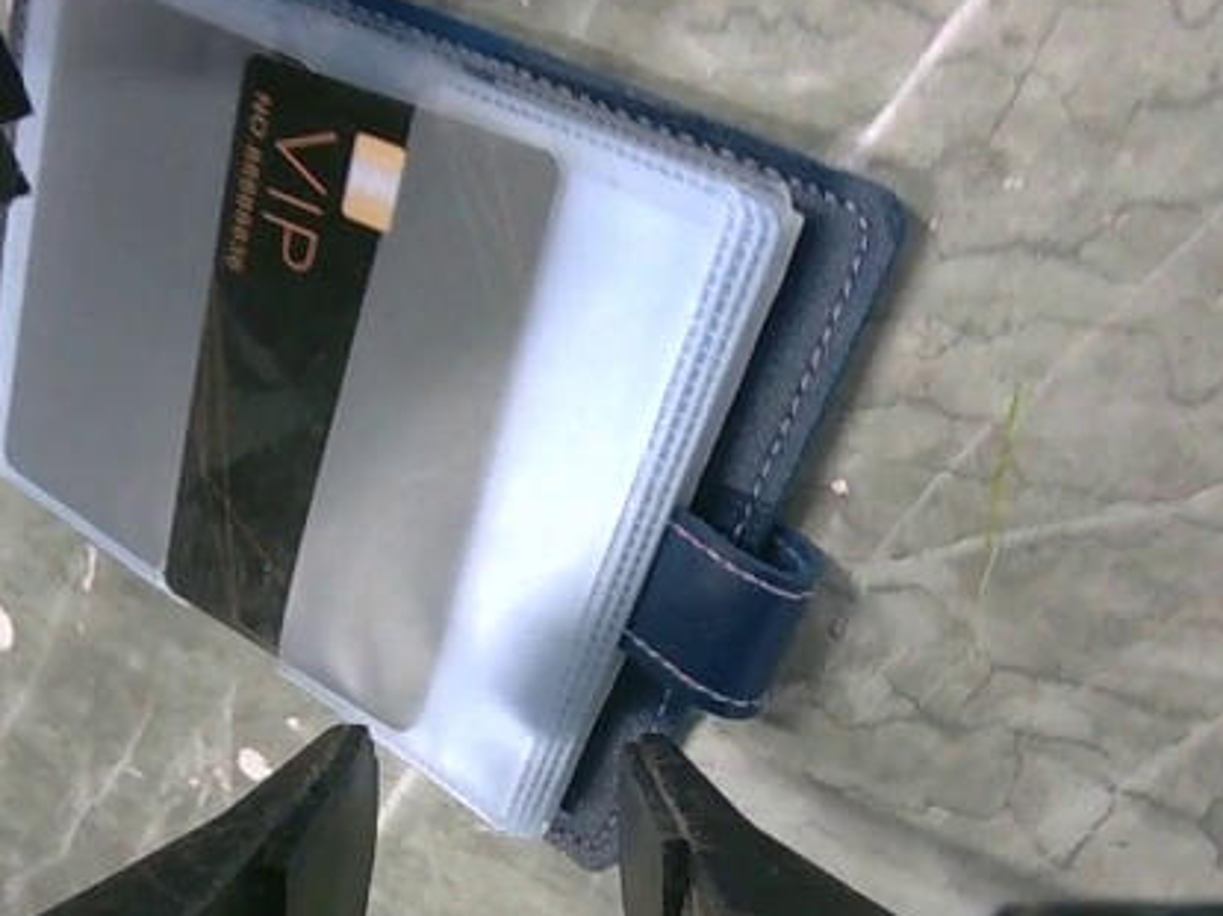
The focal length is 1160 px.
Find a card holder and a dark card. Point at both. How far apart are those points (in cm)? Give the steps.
Card holder: pixel (514, 428), depth ~ 15.3 cm
Dark card: pixel (319, 148), depth ~ 15.8 cm
Gap across the image ~ 4.7 cm
Depth gap = 15.8 - 15.3 = 0.5 cm
Distance = sqrt(gap across the image**2 + depth gap**2) = sqrt(4.7**2 + 0.5**2) = 4.7 cm
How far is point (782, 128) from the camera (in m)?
0.138
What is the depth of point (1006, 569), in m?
0.138
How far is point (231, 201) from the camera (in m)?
0.168
